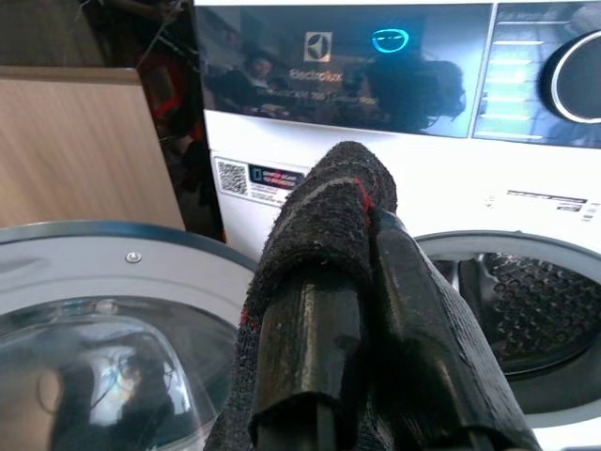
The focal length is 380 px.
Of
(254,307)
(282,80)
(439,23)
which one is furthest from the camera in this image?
(282,80)

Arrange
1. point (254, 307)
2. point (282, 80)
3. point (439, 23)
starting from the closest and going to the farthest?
point (254, 307) → point (439, 23) → point (282, 80)

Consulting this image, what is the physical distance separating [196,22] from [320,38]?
0.371 feet

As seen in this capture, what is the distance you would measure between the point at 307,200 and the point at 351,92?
23.4 centimetres

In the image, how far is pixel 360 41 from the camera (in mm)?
268

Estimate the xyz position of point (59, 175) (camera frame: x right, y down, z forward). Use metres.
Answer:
(-0.401, -0.076, 0.630)

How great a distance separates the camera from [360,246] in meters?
0.065

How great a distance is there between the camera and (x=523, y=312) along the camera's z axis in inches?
20.71

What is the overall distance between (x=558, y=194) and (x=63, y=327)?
419 millimetres

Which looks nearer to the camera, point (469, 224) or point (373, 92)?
point (373, 92)

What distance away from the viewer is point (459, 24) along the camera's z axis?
0.818ft

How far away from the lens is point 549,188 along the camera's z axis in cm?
28.9

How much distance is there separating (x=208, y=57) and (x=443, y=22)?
0.188 meters

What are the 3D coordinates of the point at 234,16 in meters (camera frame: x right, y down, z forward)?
(-0.052, -0.160, 0.297)

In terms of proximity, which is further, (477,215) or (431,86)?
(477,215)

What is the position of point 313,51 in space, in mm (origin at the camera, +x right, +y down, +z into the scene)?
(9, -126, 282)

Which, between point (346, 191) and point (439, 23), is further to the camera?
point (439, 23)

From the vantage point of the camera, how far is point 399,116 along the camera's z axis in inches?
11.13

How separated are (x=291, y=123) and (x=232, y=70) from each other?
2.64 inches

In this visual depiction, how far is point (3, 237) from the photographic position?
0.918ft

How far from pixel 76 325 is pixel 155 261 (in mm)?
94

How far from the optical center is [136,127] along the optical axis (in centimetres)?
53.2

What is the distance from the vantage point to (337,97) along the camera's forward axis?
289mm
